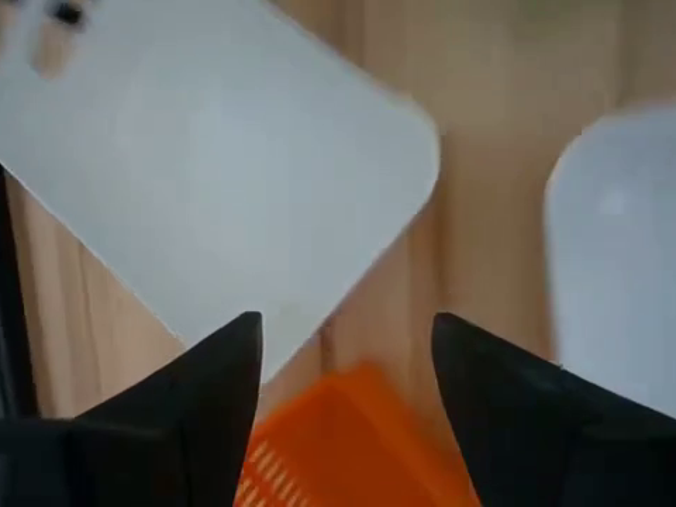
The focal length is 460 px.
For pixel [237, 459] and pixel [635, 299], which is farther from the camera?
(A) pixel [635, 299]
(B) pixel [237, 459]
A
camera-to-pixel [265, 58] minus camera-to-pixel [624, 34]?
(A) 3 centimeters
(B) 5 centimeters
B
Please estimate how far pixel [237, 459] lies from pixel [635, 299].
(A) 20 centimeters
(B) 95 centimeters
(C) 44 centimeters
A
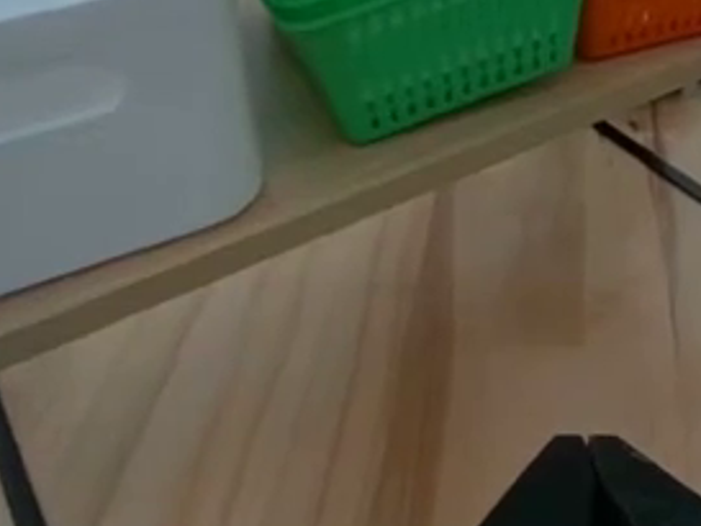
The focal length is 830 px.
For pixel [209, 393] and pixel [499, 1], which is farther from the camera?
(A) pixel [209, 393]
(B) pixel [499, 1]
A
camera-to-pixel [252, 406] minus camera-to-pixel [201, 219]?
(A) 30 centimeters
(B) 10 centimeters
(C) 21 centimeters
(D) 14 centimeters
D
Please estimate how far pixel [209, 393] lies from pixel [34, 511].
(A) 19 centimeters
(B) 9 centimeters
B
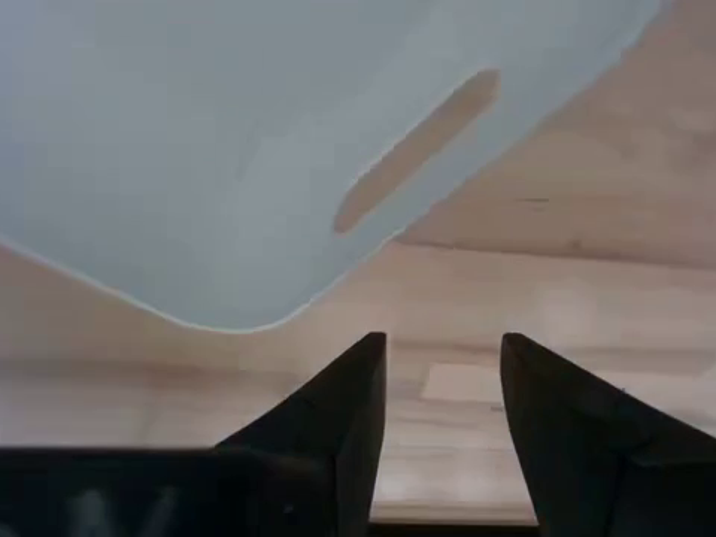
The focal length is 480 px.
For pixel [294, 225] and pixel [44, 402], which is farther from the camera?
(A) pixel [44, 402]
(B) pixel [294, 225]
A
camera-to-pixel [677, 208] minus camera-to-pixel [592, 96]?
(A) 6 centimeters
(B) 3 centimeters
B
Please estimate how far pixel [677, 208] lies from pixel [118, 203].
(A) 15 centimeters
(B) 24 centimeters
B
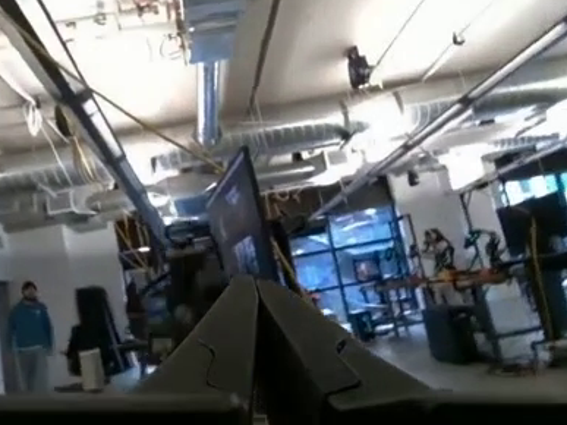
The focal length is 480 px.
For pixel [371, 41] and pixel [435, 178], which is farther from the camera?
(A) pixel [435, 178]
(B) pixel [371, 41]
A
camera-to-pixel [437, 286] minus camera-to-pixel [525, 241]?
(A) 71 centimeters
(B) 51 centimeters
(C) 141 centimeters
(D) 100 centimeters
A
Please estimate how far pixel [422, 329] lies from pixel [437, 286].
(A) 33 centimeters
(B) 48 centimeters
B
